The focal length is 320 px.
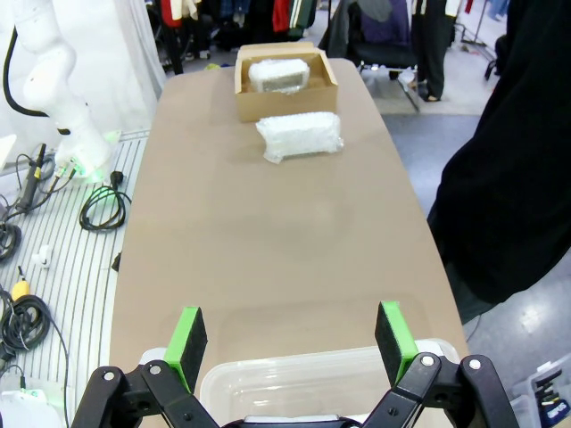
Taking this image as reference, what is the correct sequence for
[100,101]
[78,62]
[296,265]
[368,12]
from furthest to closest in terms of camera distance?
[368,12] > [100,101] > [78,62] > [296,265]

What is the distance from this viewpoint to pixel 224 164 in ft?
2.287

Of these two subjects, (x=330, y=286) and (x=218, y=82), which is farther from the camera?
(x=218, y=82)

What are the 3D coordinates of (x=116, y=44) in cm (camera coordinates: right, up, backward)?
(-97.0, 101.5, -149.3)

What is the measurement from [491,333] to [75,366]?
5.512 feet

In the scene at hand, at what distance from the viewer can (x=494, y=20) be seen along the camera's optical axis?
11.975 feet

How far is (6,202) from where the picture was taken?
0.826 metres

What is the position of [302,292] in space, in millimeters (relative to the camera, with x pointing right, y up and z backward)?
(26, -116, -528)

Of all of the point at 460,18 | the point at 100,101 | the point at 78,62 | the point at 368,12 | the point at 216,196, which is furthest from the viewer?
the point at 460,18

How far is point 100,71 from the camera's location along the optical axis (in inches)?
63.36

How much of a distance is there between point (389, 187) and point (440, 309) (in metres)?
0.271

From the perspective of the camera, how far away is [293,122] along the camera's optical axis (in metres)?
0.651

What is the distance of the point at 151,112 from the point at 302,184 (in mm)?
1779

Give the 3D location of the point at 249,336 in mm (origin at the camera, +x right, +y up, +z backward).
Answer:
(-57, -180, -486)

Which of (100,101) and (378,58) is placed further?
(378,58)

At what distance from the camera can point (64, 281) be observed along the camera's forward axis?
2.251ft

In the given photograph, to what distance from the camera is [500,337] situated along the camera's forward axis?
1.301 meters

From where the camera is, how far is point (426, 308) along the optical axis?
1.632 ft

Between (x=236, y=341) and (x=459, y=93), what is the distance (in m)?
2.863

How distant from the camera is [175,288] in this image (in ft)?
1.756

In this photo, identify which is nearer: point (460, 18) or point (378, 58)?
point (378, 58)

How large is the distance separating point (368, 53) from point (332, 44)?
0.274m

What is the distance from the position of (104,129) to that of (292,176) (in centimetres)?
190.4
